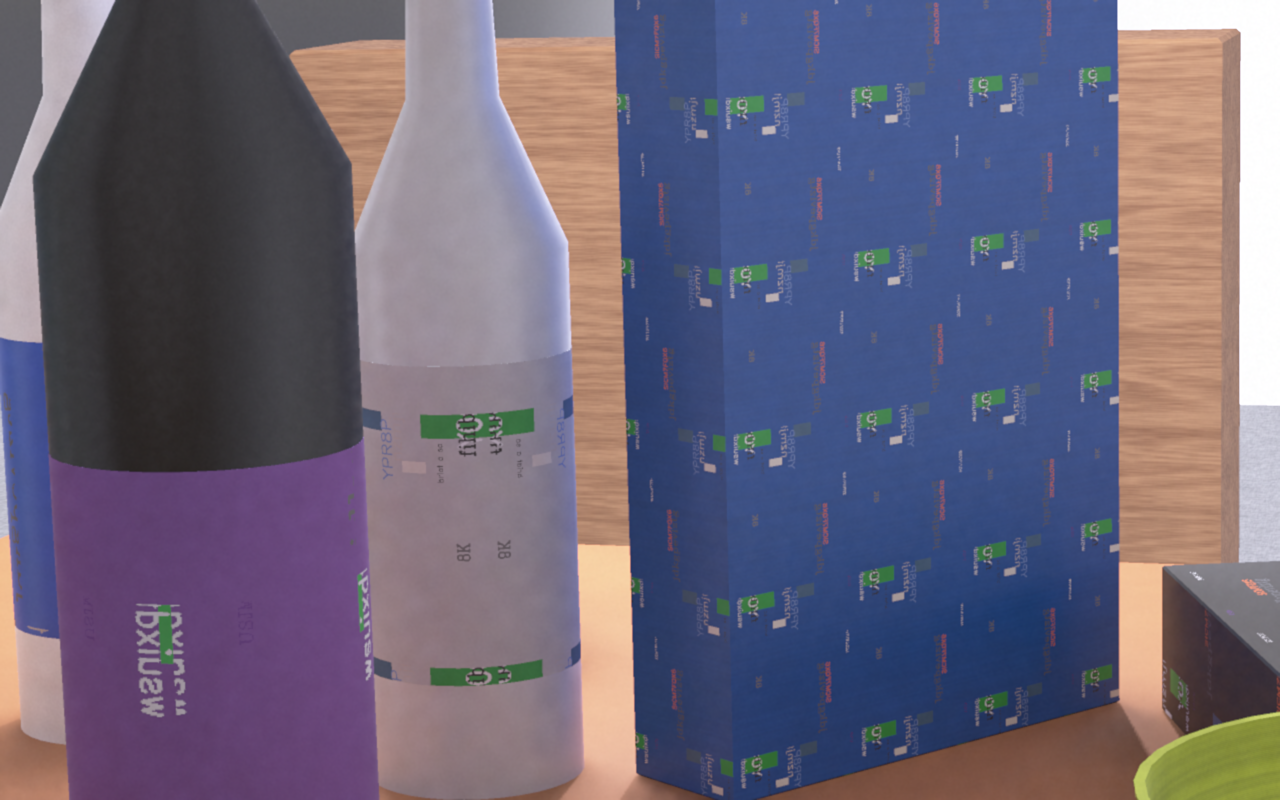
- Tell me how far into the scene the surface at column 751, row 387 sits, measured from the camera.
- 102.7 centimeters
- Estimate depth: the surface at column 862, row 613.
- 107.1 centimeters
- The surface at column 778, row 460 — depth?
- 103.8 centimeters
- How much distance separates the camera from the surface at column 995, row 696?
- 111.7 centimeters
- Depth to the surface at column 244, row 593, please.
- 83.8 centimeters
- Is the separation between the surface at column 618, row 322 and the camera under 170 centimeters?
- No
- Can you tell how far the surface at column 469, row 393 is from the camera?
- 103.7 centimeters
- Between the surface at column 995, row 696 and the surface at column 751, row 387, what's the distance?
- 17.0 centimeters
